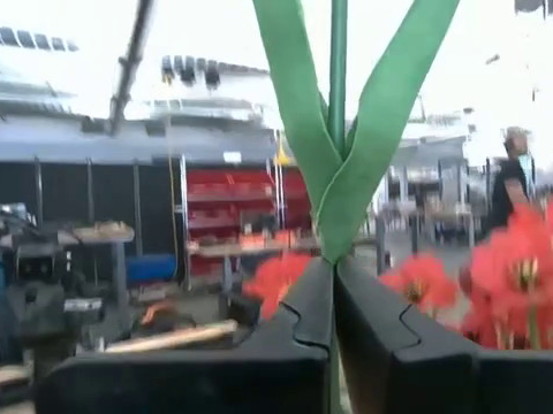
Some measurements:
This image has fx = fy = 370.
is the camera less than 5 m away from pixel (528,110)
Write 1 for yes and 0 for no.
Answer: 1
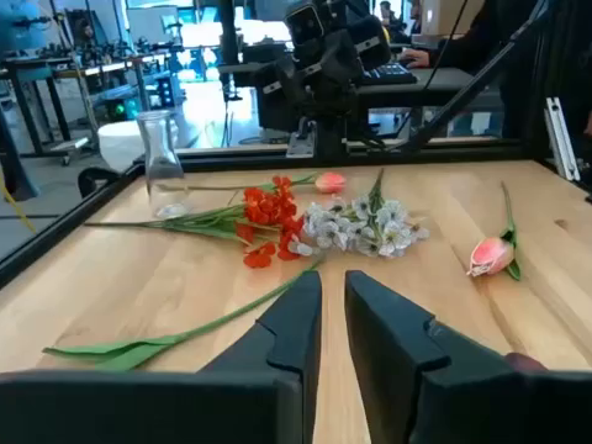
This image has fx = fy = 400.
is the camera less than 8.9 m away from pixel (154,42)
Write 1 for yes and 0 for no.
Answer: 1
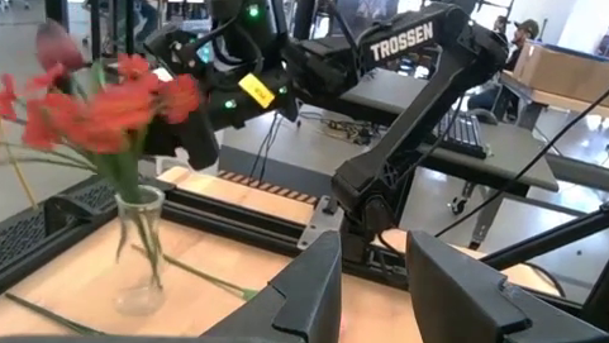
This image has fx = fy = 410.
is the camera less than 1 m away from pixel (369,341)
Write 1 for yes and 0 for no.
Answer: 1
